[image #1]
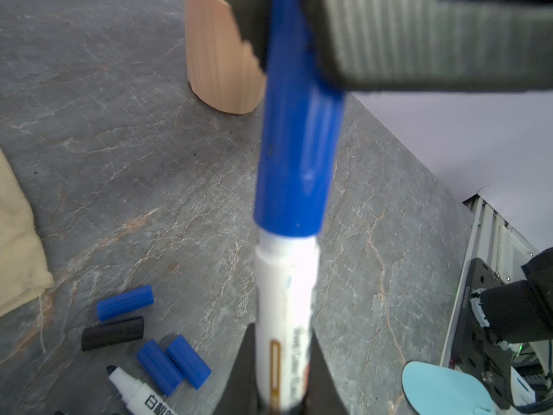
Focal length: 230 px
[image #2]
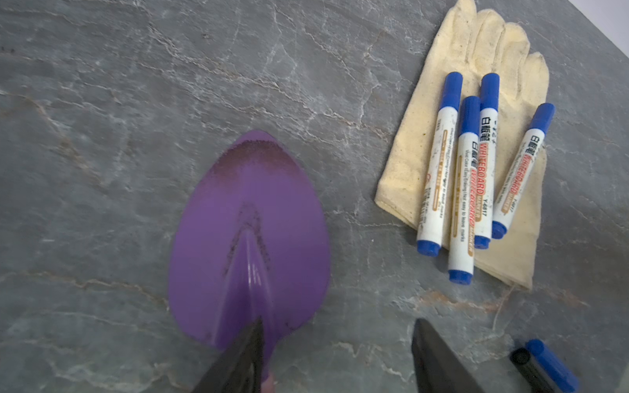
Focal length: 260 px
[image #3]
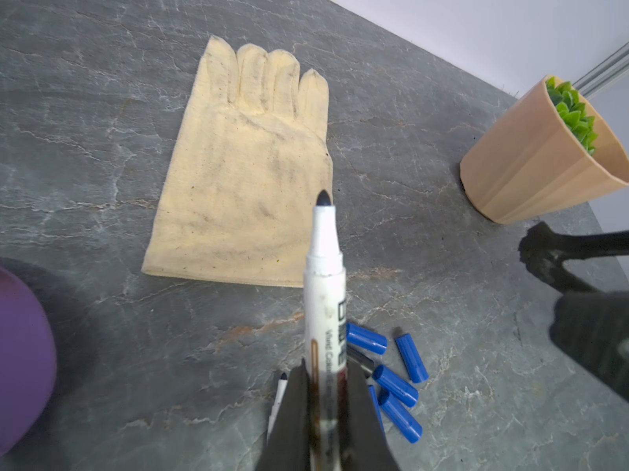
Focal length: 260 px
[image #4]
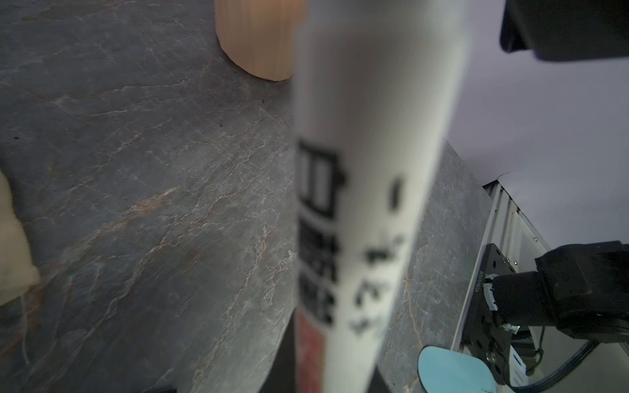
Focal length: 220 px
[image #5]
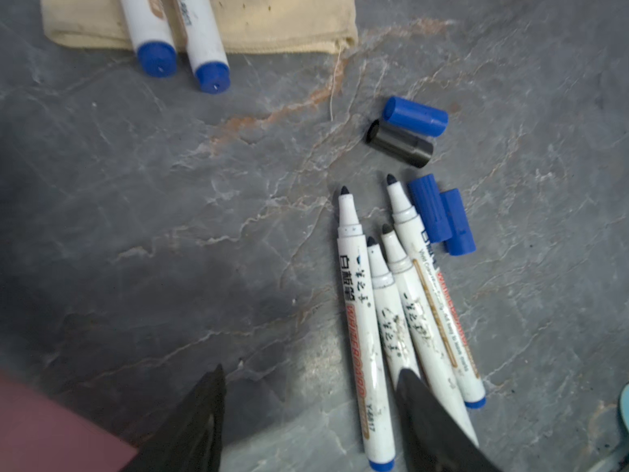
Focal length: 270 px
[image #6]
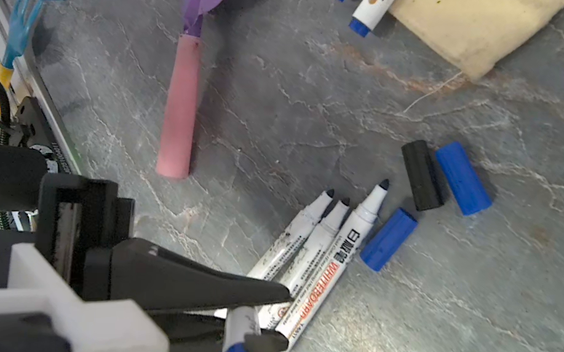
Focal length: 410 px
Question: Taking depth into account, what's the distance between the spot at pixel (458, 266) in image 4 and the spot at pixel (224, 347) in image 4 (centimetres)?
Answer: 32.2

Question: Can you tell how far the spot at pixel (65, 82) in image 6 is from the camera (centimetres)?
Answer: 42.1

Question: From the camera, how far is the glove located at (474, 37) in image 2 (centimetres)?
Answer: 22.9

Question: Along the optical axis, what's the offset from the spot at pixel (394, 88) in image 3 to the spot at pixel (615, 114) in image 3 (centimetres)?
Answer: 16.4

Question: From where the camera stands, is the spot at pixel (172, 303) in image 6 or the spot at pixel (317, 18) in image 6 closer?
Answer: spot at pixel (172, 303) in image 6

